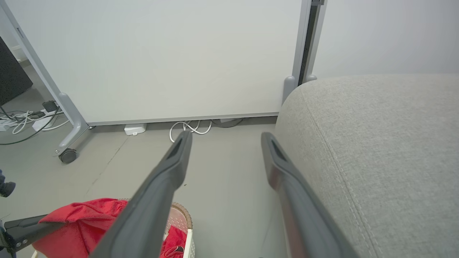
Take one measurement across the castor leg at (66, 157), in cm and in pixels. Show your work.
Physical span: about 6.8 cm
Opposite edges: (62, 162), (75, 150)
Apparent span = sqrt((75 - 62)^2 + (162 - 150)^2) = 18 px
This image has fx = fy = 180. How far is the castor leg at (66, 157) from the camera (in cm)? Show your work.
Distance = focal length * physical span / apparent span = 180 * 6.8 / 18 = 68.0 cm
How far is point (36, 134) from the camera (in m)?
0.926
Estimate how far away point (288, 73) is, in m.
0.658
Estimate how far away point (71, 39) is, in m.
0.589
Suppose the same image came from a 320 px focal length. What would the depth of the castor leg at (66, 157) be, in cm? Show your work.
Distance = focal length * physical span / apparent span = 320 * 6.8 / 18 = 120.9 cm
